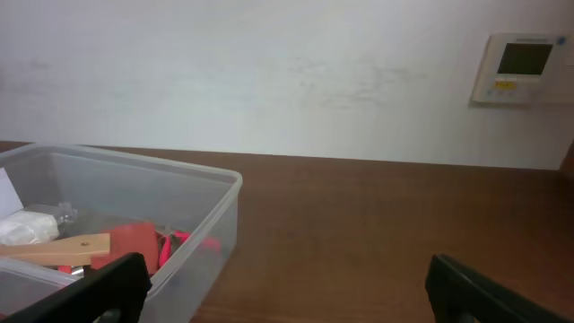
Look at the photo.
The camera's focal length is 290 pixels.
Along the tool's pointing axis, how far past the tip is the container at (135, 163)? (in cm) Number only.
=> 26.6
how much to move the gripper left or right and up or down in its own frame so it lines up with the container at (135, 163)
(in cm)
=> left: 19.4, then down: 8.9
